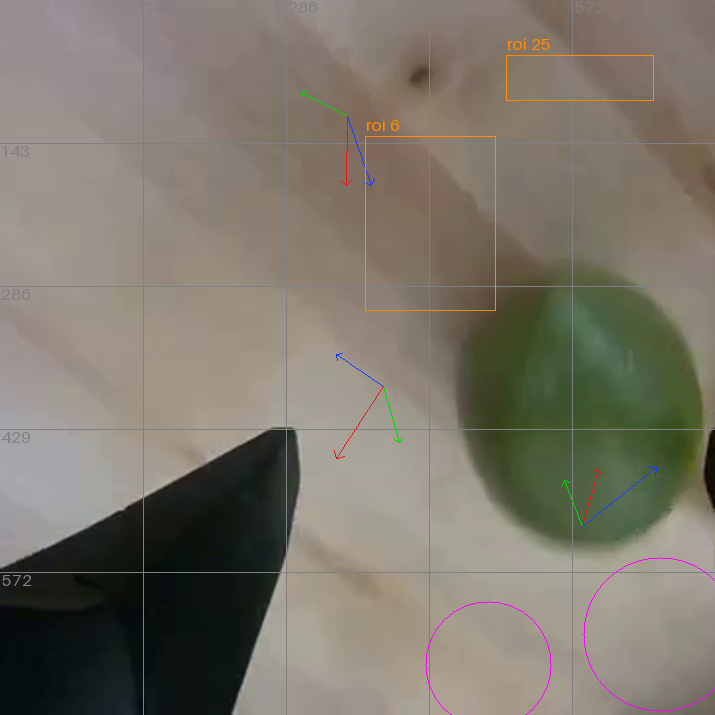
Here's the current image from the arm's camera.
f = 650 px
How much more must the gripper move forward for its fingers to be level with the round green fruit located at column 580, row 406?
The fingertips would come level with the round green fruit located at column 580, row 406 after a forward move of 3 cm.

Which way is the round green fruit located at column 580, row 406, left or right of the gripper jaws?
For alignment with the round green fruit located at column 580, row 406, the direction of travel is right.

